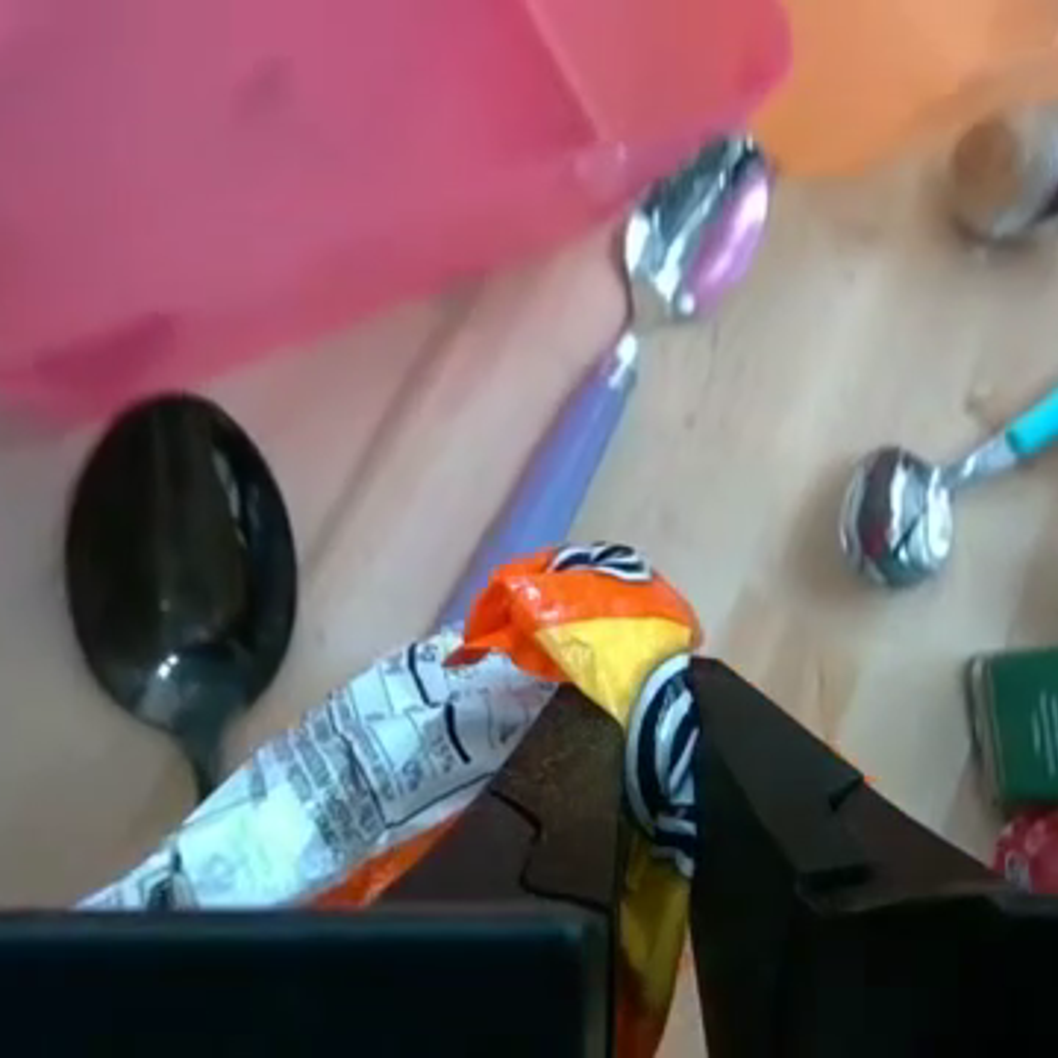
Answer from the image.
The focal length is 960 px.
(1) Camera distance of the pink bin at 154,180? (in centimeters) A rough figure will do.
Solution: 22 centimeters
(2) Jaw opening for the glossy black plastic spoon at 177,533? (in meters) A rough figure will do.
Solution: 0.04 meters
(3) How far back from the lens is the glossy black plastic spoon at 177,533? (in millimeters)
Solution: 190 millimeters
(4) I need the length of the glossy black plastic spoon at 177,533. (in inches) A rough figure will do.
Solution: 3 inches
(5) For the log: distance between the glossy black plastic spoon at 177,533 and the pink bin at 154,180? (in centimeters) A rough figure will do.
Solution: 9 centimeters
